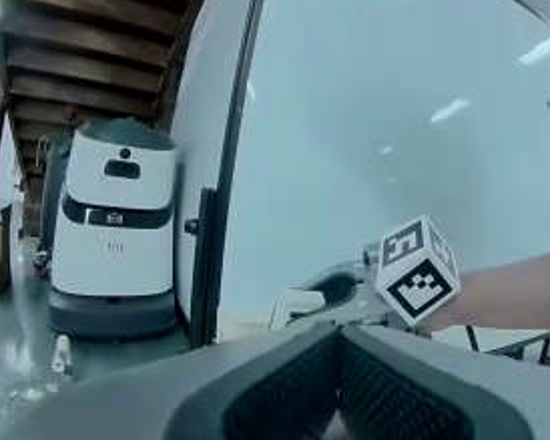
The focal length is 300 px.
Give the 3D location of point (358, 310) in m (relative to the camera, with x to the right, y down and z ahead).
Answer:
(0.085, 0.097, 0.308)

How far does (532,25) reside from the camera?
1.601 ft

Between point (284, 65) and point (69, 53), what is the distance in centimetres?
221.6

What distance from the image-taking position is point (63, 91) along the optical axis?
1998 mm

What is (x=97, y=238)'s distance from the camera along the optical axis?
4.472ft

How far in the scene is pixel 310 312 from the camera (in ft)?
1.11

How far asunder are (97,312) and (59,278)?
0.825 ft

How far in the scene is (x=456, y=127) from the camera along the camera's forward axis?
1.604 ft

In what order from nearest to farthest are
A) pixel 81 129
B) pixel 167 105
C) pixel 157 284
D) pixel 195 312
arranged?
pixel 195 312 < pixel 81 129 < pixel 157 284 < pixel 167 105

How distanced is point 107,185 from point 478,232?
4.715 ft

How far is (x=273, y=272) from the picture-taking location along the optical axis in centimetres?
46.8

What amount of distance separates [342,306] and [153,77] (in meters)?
2.34

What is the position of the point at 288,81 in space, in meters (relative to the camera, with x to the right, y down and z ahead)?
(0.015, -0.208, 0.428)

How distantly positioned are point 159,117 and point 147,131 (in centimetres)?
98.8

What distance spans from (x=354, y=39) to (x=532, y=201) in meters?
0.56

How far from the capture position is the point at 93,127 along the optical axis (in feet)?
4.34

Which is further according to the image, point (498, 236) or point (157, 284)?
point (157, 284)

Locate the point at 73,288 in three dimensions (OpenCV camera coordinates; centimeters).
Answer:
(-96.5, 34.0, 137.0)

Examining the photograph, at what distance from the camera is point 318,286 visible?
1.239 ft

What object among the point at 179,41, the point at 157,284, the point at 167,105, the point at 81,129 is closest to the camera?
the point at 81,129

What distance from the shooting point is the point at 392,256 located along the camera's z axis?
0.29 meters

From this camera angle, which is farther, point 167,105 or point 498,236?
point 167,105

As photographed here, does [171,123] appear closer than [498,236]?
No
